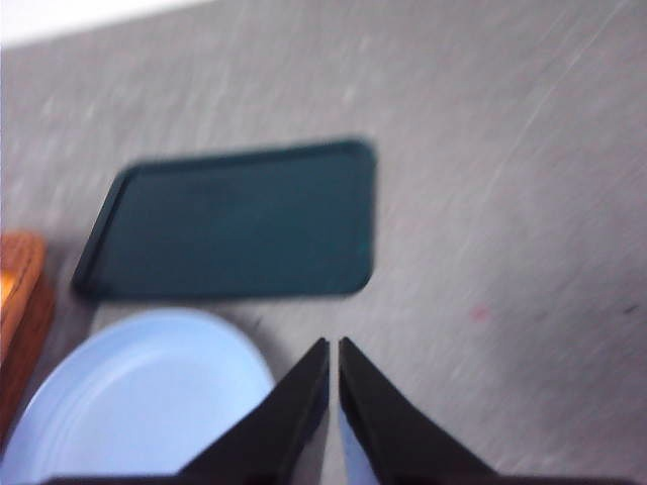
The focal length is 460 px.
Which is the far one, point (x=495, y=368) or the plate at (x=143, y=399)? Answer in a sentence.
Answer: The plate at (x=143, y=399) is further away.
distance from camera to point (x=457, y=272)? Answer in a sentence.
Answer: It's about 12.9 inches away.
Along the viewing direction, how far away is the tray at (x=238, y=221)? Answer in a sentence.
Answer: It's about 15.5 inches away.
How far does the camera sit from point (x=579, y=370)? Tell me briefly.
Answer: About 10.9 inches.
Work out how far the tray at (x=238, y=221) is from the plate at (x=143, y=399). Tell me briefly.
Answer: ~6.1 inches
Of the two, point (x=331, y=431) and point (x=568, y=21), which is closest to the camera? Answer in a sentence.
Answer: It's point (x=331, y=431).
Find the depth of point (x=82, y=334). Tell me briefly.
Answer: Looks like 15.0 inches.
